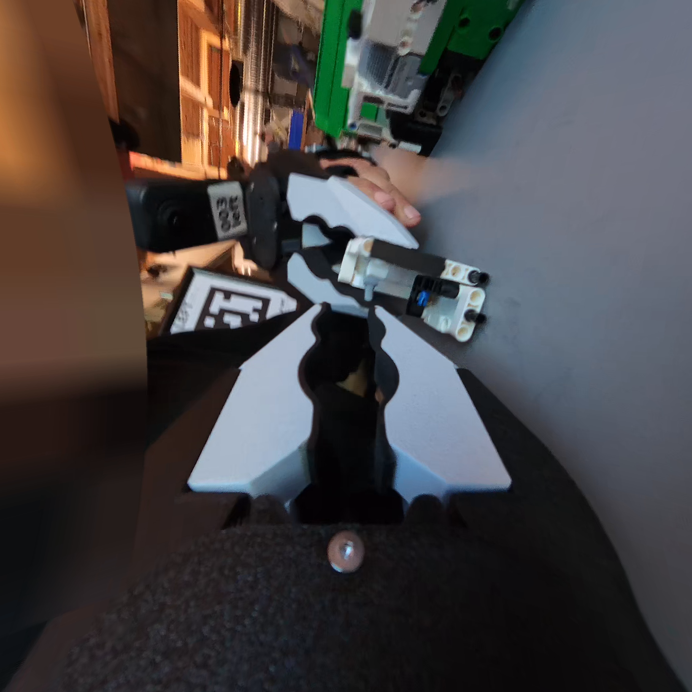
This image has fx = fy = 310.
What distance is the spot at pixel (480, 113) from the camera at, in cm? No need to be exact. Write numbers in words.
Sixteen centimetres
How far are the spot at pixel (400, 604) and the spot at pixel (316, 135) from each other, in cm? No need to be exact. Write numbers in words.
Two hundred ninety-seven centimetres
which is deeper the spot at pixel (141, 595) or the spot at pixel (258, 216)
The spot at pixel (258, 216)
distance from camera to the spot at pixel (316, 135), in cm? No need to be exact. Write numbers in words.
Two hundred forty-four centimetres
As seen in the photo, which lies farther from the camera: the spot at pixel (652, 297) or the spot at pixel (497, 145)?
The spot at pixel (497, 145)
Can you tell how far the spot at pixel (400, 604) is from the camera, in cm? No need to be exact. Write numbers in words.
Four centimetres
How much distance lies between the spot at pixel (480, 113) and the spot at pixel (141, 595), point to point, in cm? No need to be exact. Write numbers in words.
Twenty-two centimetres
